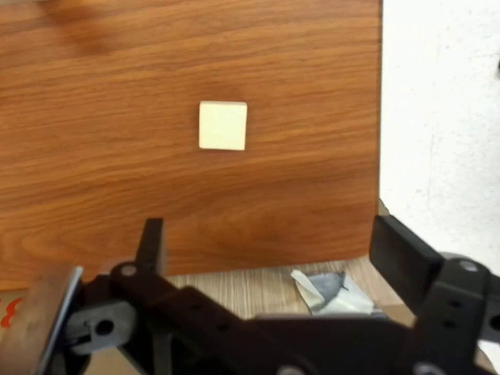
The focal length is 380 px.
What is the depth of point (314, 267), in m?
0.30
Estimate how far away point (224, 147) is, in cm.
26.3
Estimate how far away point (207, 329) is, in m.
0.08
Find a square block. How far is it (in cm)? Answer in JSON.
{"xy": [222, 115], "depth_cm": 25.5}
